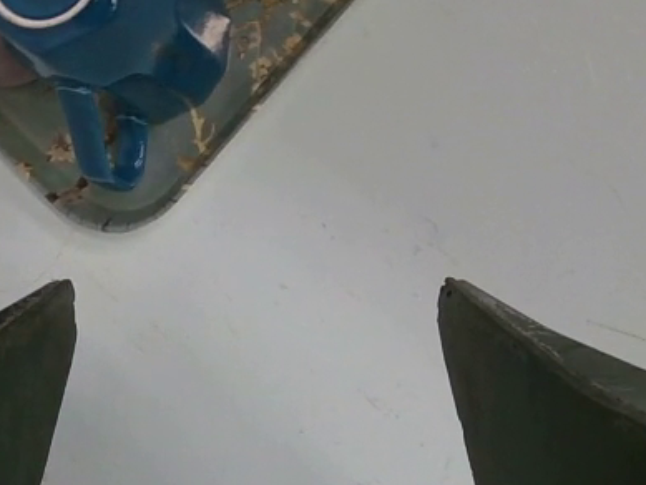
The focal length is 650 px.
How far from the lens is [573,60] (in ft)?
1.018

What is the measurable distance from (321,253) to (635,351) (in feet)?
0.496

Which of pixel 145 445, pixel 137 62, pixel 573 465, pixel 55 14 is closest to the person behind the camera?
pixel 573 465

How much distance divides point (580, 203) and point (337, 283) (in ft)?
0.391

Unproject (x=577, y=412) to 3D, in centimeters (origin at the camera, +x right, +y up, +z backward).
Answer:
(3.3, -2.2, -8.8)

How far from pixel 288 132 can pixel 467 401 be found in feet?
0.704

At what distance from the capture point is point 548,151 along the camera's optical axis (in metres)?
0.313

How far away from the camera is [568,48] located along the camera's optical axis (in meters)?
0.310

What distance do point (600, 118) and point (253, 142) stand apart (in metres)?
0.164

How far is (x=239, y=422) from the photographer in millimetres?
331

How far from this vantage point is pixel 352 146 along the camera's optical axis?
12.65 inches

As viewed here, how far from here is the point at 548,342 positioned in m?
0.107

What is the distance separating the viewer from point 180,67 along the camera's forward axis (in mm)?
278

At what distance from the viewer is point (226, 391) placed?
33.2 centimetres

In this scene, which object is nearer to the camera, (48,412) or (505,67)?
(48,412)

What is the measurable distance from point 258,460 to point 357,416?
5.6 cm

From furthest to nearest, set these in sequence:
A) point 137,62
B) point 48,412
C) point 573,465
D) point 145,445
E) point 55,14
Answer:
point 145,445, point 137,62, point 55,14, point 48,412, point 573,465

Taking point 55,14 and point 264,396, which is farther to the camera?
point 264,396

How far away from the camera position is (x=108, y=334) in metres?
0.337

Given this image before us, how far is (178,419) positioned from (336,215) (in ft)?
0.438

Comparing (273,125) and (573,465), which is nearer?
(573,465)

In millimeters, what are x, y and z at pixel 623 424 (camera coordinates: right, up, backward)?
(34, -20, -77)

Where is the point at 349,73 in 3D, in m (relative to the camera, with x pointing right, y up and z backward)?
(0.013, 0.084, -0.320)
